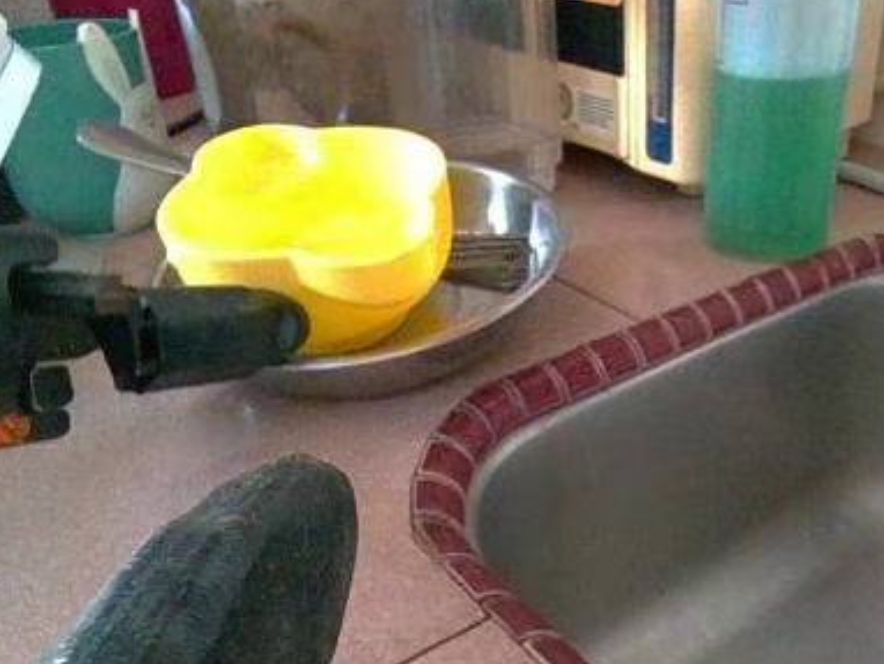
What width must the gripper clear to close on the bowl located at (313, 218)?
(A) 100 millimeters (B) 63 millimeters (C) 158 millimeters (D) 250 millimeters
(A) 100 millimeters
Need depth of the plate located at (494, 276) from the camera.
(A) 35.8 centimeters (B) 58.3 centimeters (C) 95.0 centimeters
(A) 35.8 centimeters
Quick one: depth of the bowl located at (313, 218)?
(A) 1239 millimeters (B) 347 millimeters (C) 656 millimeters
(B) 347 millimeters
